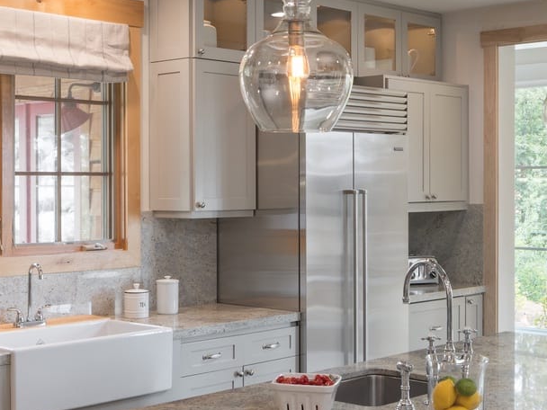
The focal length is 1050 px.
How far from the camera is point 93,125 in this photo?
5.19 meters

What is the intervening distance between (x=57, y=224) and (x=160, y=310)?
26.1 inches

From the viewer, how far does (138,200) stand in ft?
17.3

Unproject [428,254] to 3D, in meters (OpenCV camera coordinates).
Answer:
(0.99, 0.32, 6.76)

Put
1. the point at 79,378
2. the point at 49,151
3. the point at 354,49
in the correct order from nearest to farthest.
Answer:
the point at 79,378 < the point at 49,151 < the point at 354,49

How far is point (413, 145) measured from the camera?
20.1 ft

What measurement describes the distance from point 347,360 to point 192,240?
1033 millimetres

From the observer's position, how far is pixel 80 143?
5137 millimetres

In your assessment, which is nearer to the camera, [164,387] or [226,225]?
[164,387]

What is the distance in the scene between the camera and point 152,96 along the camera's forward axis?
531 centimetres

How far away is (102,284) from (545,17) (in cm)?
303

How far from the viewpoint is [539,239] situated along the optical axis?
335 inches

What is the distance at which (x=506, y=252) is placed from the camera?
6.51 meters

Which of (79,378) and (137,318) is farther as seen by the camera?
(137,318)

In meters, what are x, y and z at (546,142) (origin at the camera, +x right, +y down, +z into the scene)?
(2.15, -0.48, 8.43)

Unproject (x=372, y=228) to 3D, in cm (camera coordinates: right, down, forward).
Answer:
(52, 13, 555)

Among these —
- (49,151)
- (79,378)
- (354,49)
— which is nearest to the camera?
(79,378)

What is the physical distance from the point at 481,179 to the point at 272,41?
13.6ft

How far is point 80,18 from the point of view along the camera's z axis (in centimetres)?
498

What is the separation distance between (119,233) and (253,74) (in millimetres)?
2795

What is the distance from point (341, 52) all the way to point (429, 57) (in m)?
4.15

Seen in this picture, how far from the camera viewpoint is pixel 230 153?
5.30m

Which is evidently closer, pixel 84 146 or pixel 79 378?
pixel 79 378
